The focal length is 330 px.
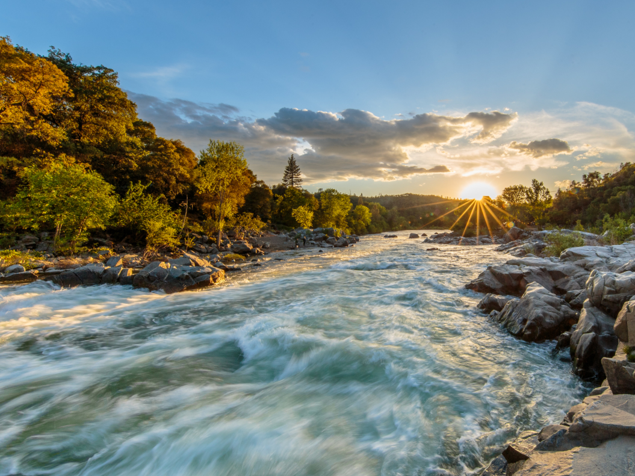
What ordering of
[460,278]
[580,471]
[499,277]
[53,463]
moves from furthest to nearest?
[460,278], [499,277], [53,463], [580,471]

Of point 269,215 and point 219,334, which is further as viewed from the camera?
point 269,215

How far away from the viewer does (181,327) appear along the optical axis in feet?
35.9

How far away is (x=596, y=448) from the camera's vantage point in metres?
2.74

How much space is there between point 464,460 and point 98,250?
81.7 feet

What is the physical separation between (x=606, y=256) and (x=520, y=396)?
11.5 m

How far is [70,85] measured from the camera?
1328 inches

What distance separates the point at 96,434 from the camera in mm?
5754

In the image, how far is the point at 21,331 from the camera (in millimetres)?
10768

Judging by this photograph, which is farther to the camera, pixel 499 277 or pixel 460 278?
pixel 460 278

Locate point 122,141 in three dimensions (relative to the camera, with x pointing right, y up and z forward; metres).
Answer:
(-17.27, 9.09, 34.92)

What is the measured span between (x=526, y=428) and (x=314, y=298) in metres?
9.57

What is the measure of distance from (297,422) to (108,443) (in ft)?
8.66

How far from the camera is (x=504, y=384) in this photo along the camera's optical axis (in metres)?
6.03

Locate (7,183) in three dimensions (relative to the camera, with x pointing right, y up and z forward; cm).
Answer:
(-2168, 400, 2906)

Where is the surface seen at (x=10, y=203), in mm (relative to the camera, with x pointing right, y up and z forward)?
(-16993, 2016, 22997)

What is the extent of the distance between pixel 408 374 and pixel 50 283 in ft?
51.9

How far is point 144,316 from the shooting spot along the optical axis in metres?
12.1

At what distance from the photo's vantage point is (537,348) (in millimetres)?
7423

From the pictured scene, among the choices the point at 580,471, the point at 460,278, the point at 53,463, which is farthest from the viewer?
the point at 460,278

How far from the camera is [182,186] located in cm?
3831

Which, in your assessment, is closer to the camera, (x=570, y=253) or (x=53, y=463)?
(x=53, y=463)

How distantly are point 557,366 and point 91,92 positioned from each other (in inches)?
1556
